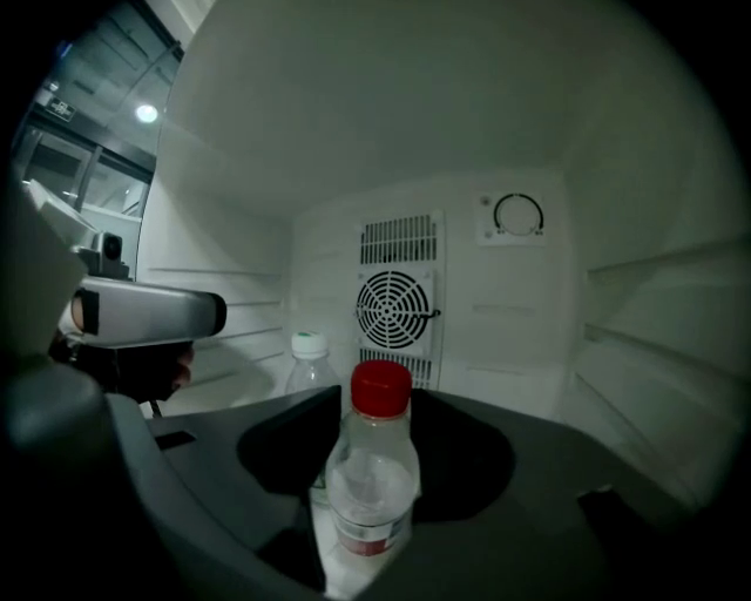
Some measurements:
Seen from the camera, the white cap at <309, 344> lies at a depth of 13.7 cm.
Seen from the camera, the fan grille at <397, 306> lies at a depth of 17.2 cm.
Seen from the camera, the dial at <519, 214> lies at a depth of 12.4 cm.
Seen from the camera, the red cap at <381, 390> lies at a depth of 7.4 cm.
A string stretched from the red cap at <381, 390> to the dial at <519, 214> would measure 17.9 cm.
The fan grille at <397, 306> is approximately 7.9 cm in width.
